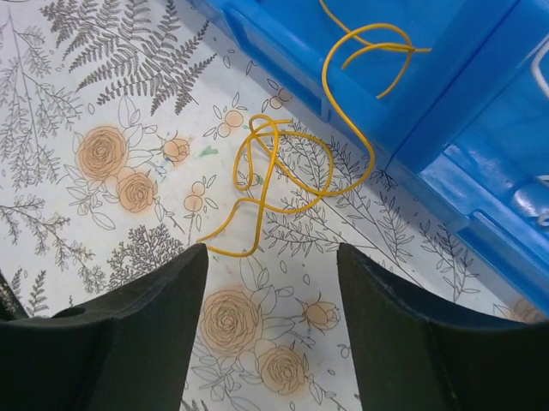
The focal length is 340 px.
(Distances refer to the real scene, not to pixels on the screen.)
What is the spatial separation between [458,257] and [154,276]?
6.28 inches

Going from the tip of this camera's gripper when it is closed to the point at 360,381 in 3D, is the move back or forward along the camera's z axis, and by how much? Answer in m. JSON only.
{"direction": "back", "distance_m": 0.037}

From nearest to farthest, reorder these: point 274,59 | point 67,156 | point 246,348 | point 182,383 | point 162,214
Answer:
point 182,383
point 274,59
point 246,348
point 162,214
point 67,156

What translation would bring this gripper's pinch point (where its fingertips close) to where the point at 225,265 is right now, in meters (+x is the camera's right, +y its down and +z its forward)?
(-0.029, 0.016, 0.059)

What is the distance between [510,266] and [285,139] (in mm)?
136

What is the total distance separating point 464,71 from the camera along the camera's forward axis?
0.10 meters

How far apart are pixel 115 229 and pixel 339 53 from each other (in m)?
0.19

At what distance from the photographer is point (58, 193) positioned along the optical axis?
0.24 metres

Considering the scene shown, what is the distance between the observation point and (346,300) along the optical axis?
13.7cm

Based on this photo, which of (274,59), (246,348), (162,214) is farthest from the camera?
(162,214)

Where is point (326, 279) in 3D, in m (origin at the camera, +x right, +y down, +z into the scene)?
(0.030, 0.041, 0.196)

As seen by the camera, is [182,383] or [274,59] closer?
[182,383]

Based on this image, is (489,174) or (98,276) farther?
(98,276)

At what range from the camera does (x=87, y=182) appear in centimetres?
23.5

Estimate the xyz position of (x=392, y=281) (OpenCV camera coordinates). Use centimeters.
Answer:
(3.5, 2.1, 9.9)

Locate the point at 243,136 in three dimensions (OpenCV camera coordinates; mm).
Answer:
(-20, -47, 217)

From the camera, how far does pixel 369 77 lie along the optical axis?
20.4 centimetres

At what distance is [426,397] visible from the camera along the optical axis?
6.8 centimetres

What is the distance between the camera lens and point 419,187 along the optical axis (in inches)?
5.82

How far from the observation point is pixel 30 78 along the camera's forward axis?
0.26m

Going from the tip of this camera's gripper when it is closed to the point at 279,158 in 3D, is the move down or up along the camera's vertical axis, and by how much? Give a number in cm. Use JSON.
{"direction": "up", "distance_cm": 5.1}

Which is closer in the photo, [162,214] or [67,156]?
[162,214]

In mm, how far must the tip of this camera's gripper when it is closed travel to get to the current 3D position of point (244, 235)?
62

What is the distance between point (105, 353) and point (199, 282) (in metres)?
0.07

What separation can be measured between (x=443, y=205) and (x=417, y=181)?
15 mm

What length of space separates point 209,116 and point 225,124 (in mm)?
13

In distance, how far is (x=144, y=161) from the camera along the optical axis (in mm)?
229
